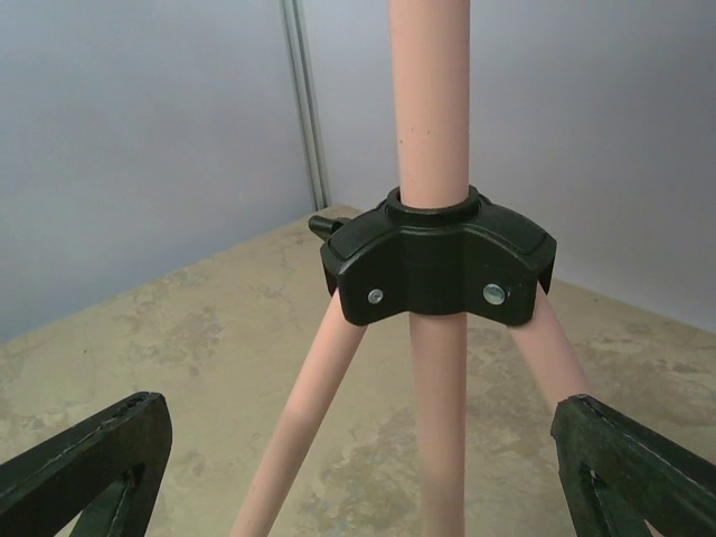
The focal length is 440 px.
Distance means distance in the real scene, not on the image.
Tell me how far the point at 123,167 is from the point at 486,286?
2.315ft

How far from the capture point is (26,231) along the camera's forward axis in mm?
619

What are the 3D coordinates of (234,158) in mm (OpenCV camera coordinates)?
(-224, -195, 789)

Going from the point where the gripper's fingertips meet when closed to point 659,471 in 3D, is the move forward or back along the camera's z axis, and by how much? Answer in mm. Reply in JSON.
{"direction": "back", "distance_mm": 33}

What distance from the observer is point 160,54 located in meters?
0.660

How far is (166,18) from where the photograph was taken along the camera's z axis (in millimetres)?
650

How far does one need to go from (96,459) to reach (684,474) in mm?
88

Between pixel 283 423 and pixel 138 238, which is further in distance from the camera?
pixel 138 238

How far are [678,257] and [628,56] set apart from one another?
21.6cm

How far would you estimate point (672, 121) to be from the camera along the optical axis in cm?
42.1

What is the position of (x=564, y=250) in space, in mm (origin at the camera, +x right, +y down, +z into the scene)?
(267, -21, 566)

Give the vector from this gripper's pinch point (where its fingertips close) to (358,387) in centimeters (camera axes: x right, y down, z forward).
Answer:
(0.0, 9.3, 36.2)

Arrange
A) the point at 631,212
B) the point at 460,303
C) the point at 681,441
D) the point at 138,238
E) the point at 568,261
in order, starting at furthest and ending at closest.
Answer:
the point at 138,238 → the point at 568,261 → the point at 631,212 → the point at 681,441 → the point at 460,303

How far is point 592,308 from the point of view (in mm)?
527

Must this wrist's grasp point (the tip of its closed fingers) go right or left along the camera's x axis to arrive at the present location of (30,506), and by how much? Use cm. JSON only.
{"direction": "left", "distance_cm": 4.4}

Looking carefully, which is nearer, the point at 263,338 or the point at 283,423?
the point at 283,423

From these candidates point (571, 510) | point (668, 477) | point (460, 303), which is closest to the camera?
point (668, 477)

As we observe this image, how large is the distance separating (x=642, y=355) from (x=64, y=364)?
672 millimetres

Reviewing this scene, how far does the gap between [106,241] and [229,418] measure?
419 millimetres

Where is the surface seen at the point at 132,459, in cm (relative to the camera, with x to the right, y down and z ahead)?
(-4.2, 3.6, 8.1)

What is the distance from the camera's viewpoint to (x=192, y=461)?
1.305ft

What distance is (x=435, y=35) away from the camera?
0.097 metres

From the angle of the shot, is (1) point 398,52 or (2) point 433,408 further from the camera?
(2) point 433,408

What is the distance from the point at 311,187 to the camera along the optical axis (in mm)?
917

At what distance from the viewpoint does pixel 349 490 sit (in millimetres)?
357

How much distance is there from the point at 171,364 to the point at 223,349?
6.1cm

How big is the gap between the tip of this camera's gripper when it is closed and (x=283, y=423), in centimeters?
5.3
